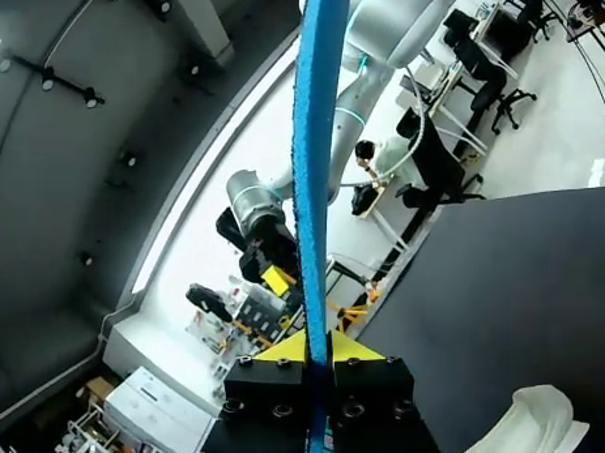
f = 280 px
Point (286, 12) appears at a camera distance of 282.3cm.
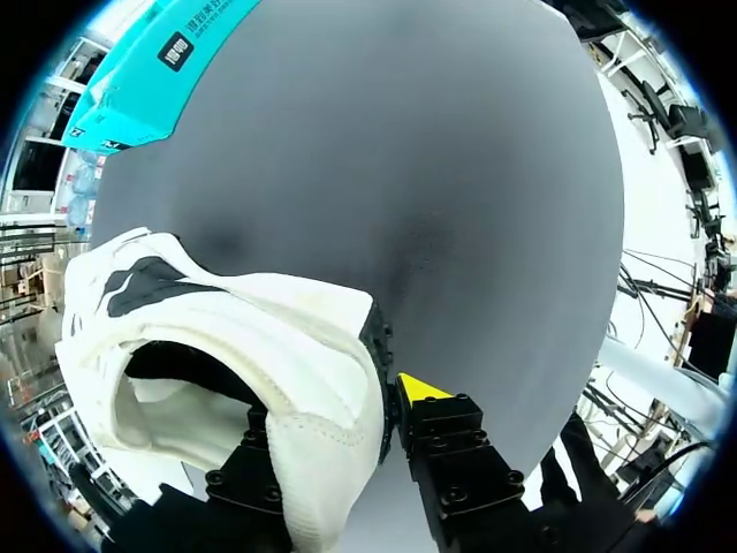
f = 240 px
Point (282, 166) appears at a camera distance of 22.3cm.
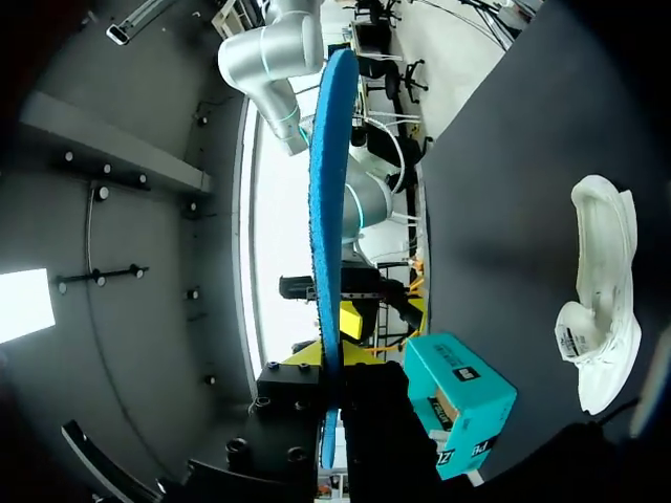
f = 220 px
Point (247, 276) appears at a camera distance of 301.9cm.
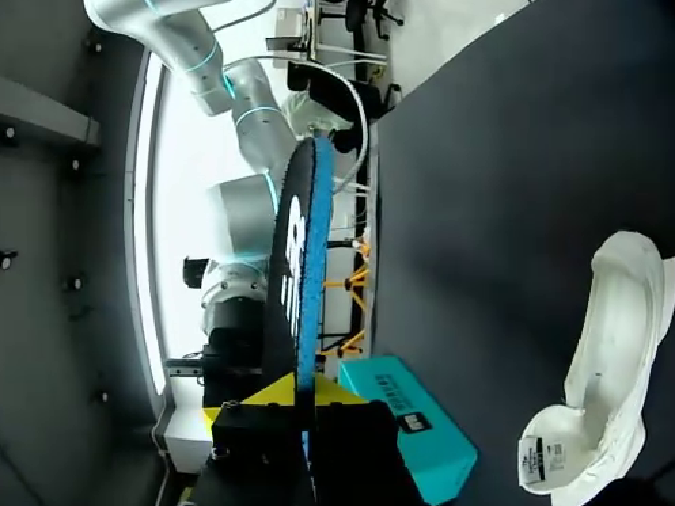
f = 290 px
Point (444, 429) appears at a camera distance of 42.2cm.
